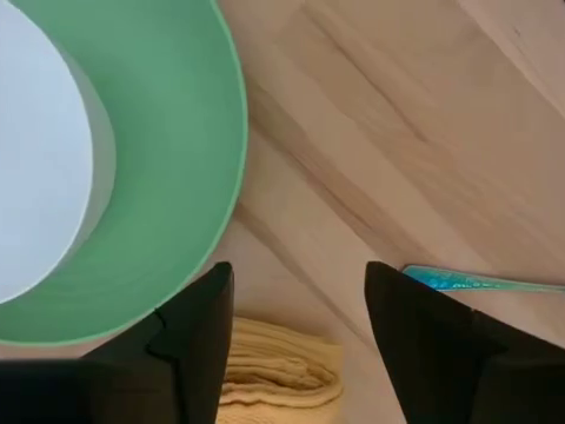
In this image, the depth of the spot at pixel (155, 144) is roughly two hundred thirty-three millimetres.
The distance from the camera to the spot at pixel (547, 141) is two hundred forty-two millimetres.
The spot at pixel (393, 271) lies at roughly one hundred millimetres from the camera.
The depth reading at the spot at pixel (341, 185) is two hundred forty-five millimetres.
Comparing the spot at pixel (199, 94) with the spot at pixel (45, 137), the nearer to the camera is the spot at pixel (45, 137).
